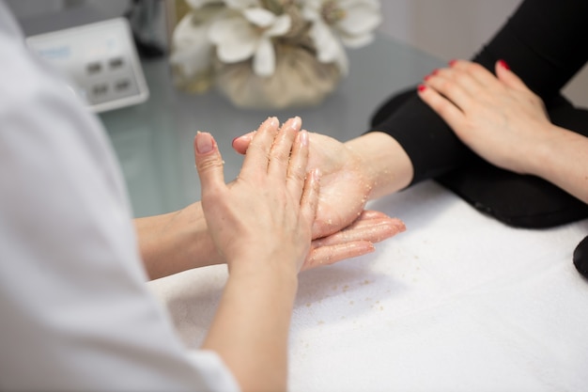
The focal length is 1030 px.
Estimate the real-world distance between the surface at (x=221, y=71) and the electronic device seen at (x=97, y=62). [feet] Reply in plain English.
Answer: Measured in 3D, the distance from the surface at (x=221, y=71) to the electronic device seen at (x=97, y=62) is 0.6 ft.
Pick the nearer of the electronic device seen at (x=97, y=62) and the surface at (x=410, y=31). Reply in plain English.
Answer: In the comparison between the electronic device seen at (x=97, y=62) and the surface at (x=410, y=31), the closer to the camera is the electronic device seen at (x=97, y=62).
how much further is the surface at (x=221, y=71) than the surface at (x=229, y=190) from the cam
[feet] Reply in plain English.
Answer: Seen from the camera, the surface at (x=221, y=71) lies further off than the surface at (x=229, y=190) by about 1.7 ft.
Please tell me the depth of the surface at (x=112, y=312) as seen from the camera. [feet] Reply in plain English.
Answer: Along the camera's viewing axis, the surface at (x=112, y=312) is 2.3 ft out.
